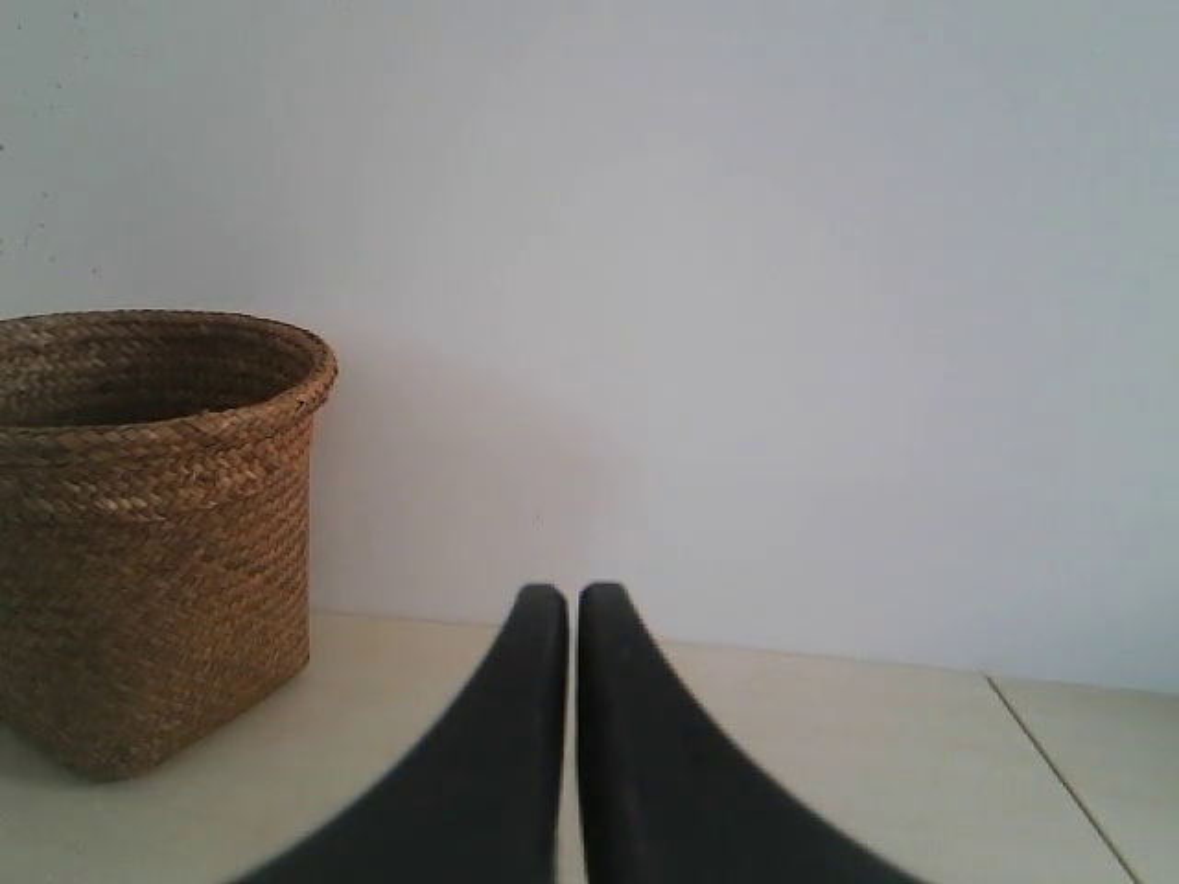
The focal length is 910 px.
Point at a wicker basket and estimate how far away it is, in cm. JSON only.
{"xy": [198, 597], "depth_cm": 53.0}
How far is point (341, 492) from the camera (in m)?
0.716
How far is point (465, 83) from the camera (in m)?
0.598
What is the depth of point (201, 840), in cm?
51.3
